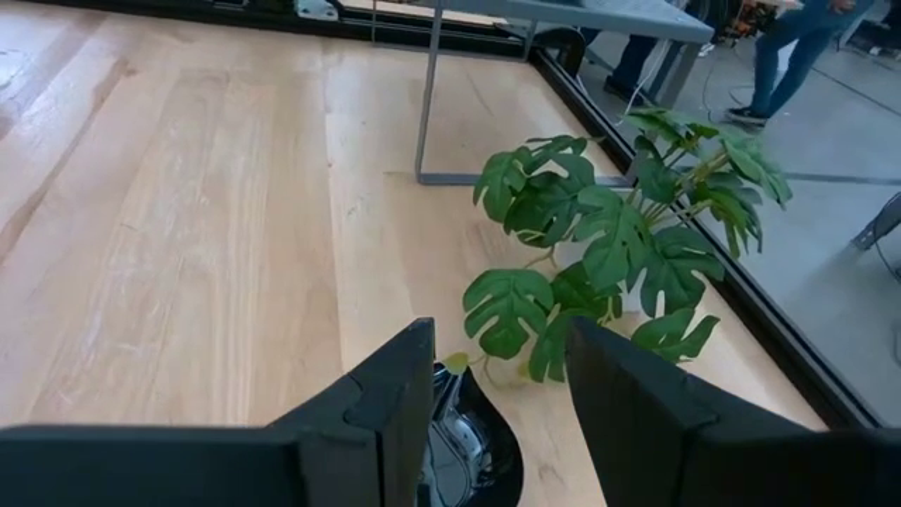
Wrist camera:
<question>You're trying to reach the plant. Move left or right?</question>
<answer>Right</answer>
<question>How far does the TCP still need to travel forward to reach the level of the plant?</question>
<answer>~6.9 inches</answer>
